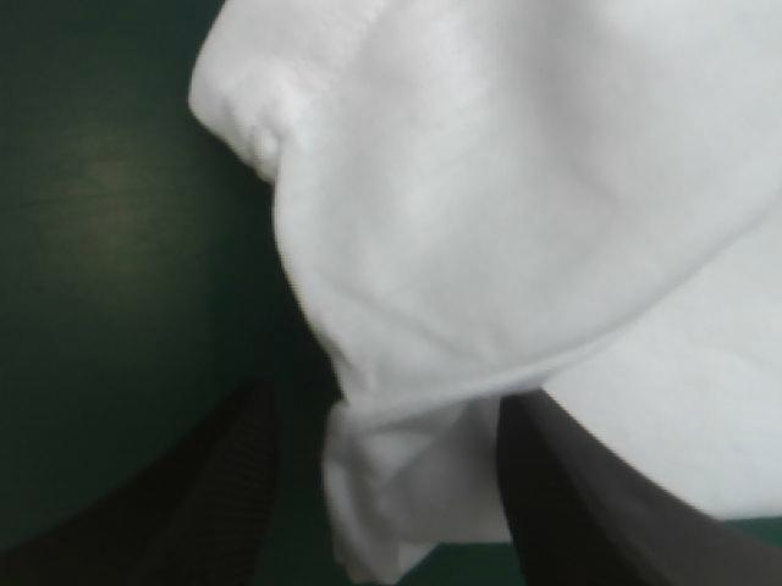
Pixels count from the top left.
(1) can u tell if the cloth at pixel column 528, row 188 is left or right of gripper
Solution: Right
